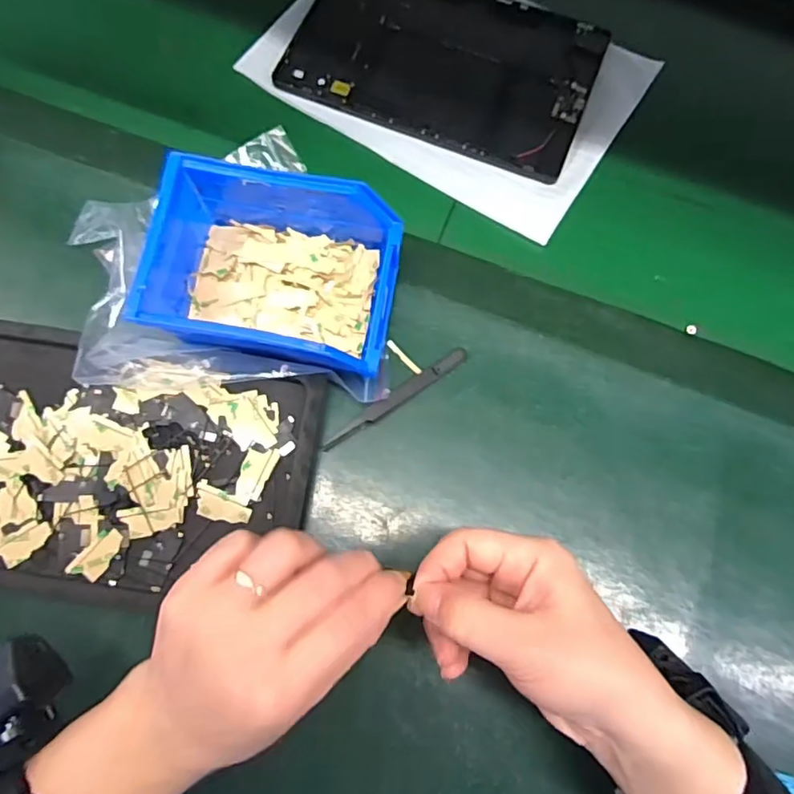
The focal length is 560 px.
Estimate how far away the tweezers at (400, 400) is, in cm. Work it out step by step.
Edges: (321, 451), (466, 350)
Actual span across the line of sight ~ 11.7 cm
Span in the image = sqrt((466 - 321)**2 + (451 - 350)**2) = 177 px
Depth = focal length * actual span / span in the image = 560 * 11.7 / 177 = 37.0 cm
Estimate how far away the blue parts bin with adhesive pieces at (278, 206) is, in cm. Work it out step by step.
Edges: (147, 235), (395, 287)
Actual span across the line of sight ~ 16.2 cm
Span in the image = sqrt((395 - 147)**2 + (287 - 235)**2) = 253 px
Depth = focal length * actual span / span in the image = 560 * 16.2 / 253 = 35.9 cm
